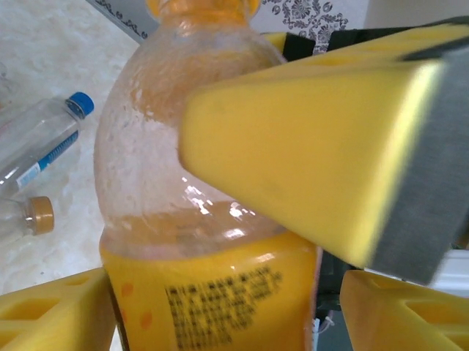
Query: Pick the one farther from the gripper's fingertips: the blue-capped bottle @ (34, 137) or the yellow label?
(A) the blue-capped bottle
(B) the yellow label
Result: (A) the blue-capped bottle
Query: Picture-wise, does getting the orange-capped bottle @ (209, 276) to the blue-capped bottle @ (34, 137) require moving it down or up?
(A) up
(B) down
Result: (A) up
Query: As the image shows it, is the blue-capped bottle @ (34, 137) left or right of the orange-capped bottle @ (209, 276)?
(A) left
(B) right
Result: (A) left
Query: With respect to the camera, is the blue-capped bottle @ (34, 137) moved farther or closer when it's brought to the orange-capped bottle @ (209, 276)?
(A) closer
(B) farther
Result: (A) closer
